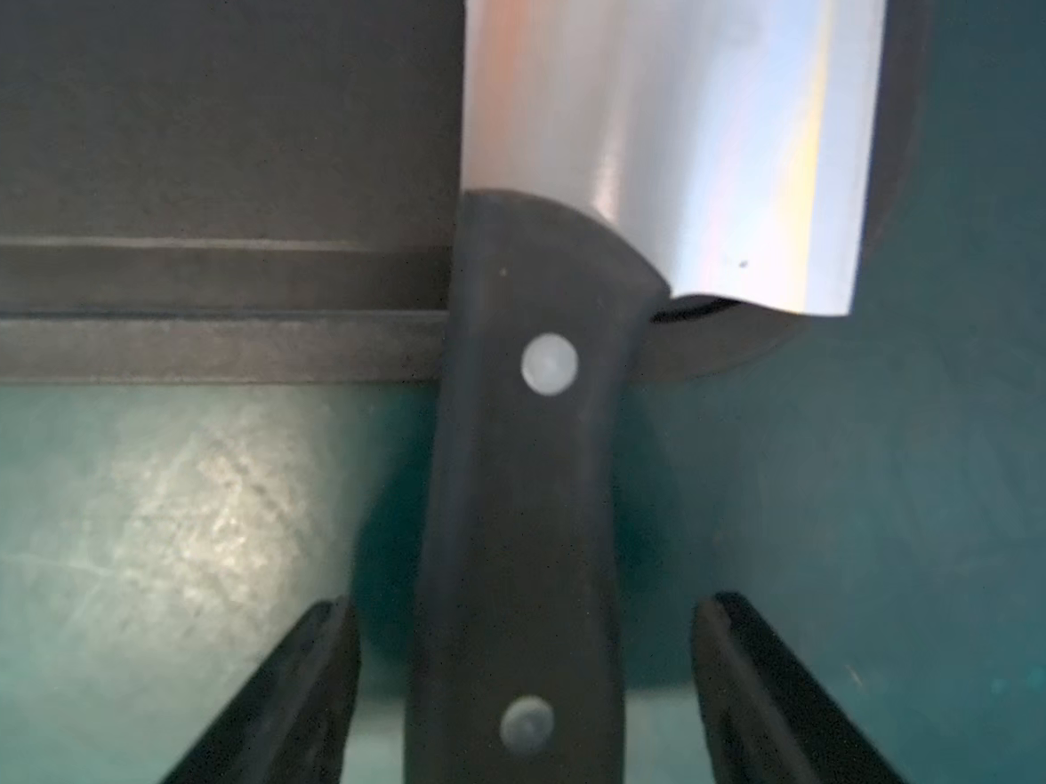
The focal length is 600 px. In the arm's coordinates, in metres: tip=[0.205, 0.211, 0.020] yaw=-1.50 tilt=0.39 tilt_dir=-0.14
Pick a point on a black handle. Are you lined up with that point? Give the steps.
Black handle: pixel (516, 699)
Going straight down, the gripper lands at: (540, 665)
Error right in the picture ~ -0.006 m
Error up in the picture ~ 0.003 m
Picture right, in the arm's axes = (cos(yaw), sin(yaw)) = (cos(-1.50), sin(-1.50)) = (0.071, -0.997)
Picture up, in the arm's axes = (-sin(yaw), cos(yaw)) = (0.997, 0.071)
Move = error right * picture right + error up * picture up = -0.006 * (0.071, -0.997) + 0.003 * (0.997, 0.071) = (0.003, 0.006) m
Goal = tip + move = (0.205, 0.211) + (0.003, 0.006) = (0.208, 0.217) m
Distance to move = sqrt(0.003**2 + 0.006**2) = 0.007 m
Lined up (within 0.02 m)? 0.007 < 0.02, so yes
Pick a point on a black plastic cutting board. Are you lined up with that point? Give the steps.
Black plastic cutting board: pixel (60, 51)
Going straight down, the gripper lands at: (540, 665)
Error right in the picture ~ -0.073 m
Error up in the picture ~ 0.087 m
Picture right, in the arm's axes = (cos(yaw), sin(yaw)) = (cos(-1.50), sin(-1.50)) = (0.071, -0.997)
Picture up, in the arm's axes = (-sin(yaw), cos(yaw)) = (0.997, 0.071)
Move = error right * picture right + error up * picture up = -0.073 * (0.071, -0.997) + 0.087 * (0.997, 0.071) = (0.082, 0.079) m
Goal = tip + move = (0.205, 0.211) + (0.082, 0.079) = (0.287, 0.290) m
Distance to move = sqrt(0.082**2 + 0.079**2) = 0.114 m
Lined up (within 0.02 m)? 0.114 >= 0.02, so no
